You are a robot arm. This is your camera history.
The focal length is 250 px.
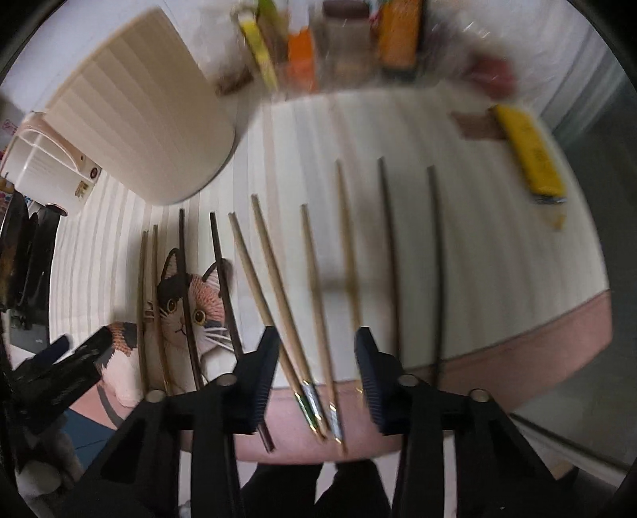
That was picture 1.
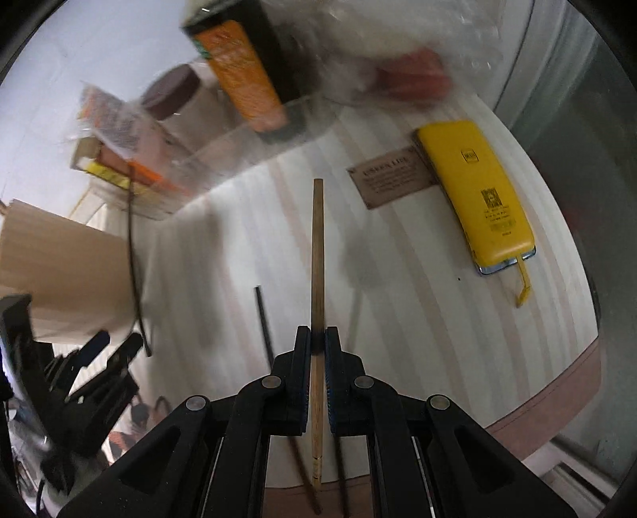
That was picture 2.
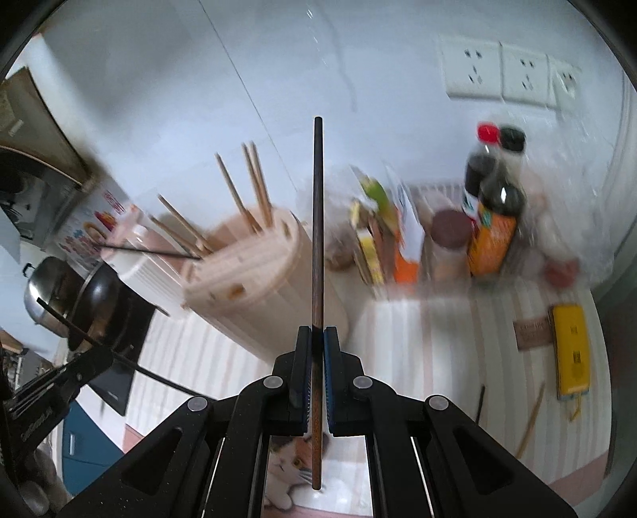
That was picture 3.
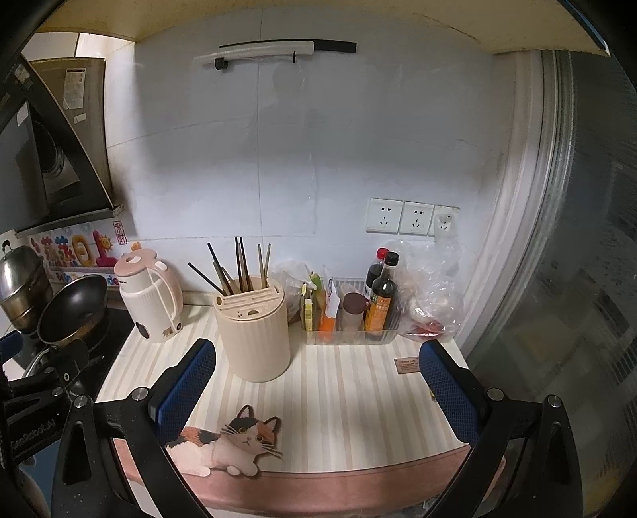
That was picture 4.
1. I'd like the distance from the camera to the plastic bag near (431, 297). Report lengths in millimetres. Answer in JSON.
{"estimate_mm": 539}
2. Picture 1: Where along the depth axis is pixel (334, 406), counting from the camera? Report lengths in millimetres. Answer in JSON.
{"estimate_mm": 189}
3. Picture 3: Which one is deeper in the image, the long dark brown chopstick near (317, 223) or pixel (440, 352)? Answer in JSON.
{"estimate": "pixel (440, 352)"}
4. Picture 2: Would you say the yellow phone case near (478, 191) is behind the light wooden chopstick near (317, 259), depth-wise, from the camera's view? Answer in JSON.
{"estimate": true}
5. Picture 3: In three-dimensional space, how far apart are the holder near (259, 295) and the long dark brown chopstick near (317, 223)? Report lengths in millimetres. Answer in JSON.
{"estimate_mm": 95}
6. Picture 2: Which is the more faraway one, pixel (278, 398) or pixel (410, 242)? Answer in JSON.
{"estimate": "pixel (410, 242)"}
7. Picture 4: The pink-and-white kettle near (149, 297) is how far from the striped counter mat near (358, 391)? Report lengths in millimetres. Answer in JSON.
{"estimate_mm": 508}
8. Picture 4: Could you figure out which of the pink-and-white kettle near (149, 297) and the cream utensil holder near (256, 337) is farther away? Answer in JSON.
{"estimate": "pink-and-white kettle"}
